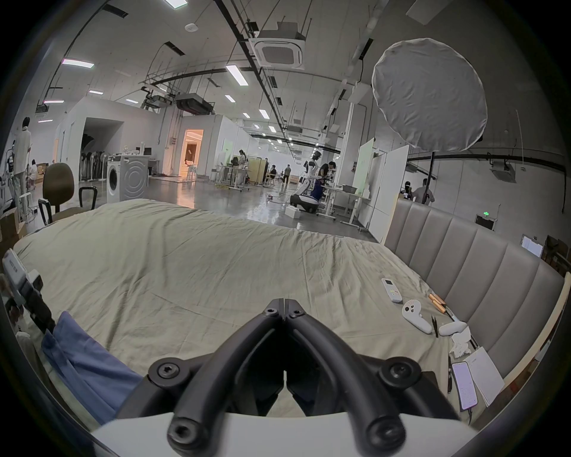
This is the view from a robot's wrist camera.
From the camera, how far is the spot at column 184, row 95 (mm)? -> 4370
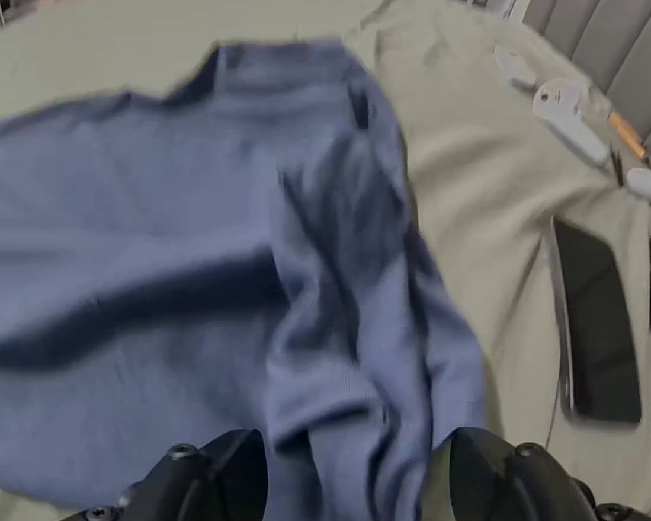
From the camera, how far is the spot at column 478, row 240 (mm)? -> 213
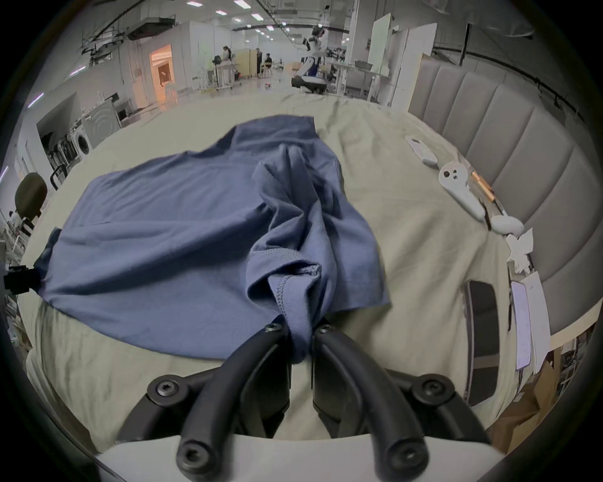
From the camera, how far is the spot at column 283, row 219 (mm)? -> 159
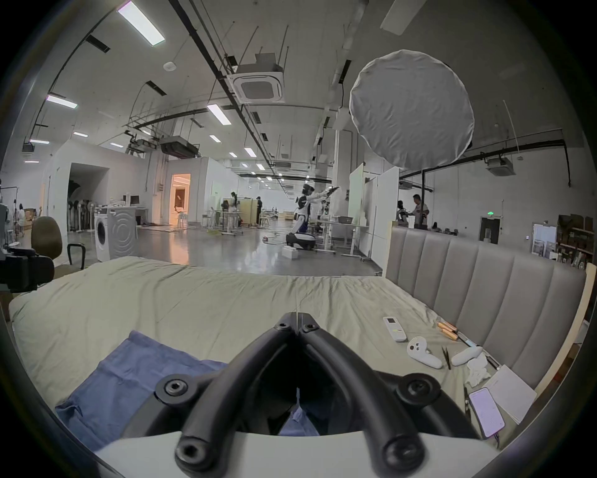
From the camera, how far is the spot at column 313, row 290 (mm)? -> 868
